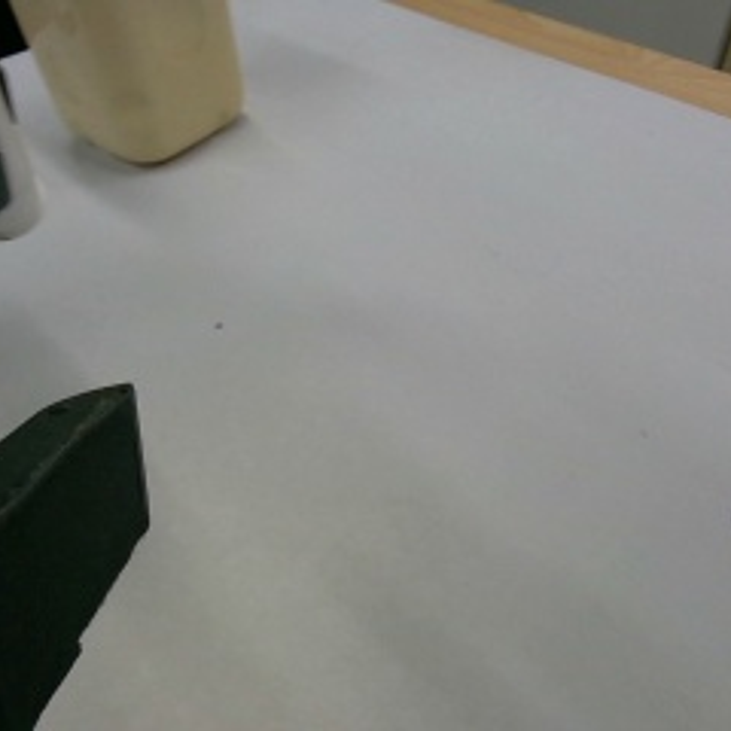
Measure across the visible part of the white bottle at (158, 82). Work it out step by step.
Actual size ≈ 9.4 cm
Endpoints: (47, 82), (239, 82)
Size in the image = 239 - 47 = 192 px
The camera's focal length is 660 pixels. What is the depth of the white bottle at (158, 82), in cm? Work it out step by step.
Depth = focal length · actual size / size in the image = 660 · 9.4 / 192 = 32.3 cm
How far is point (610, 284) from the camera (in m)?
0.27
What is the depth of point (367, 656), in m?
0.18
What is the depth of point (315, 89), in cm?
39.5
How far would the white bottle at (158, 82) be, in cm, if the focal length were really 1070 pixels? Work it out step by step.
Depth = focal length · actual size / size in the image = 1070 · 9.4 / 192 = 52.4 cm
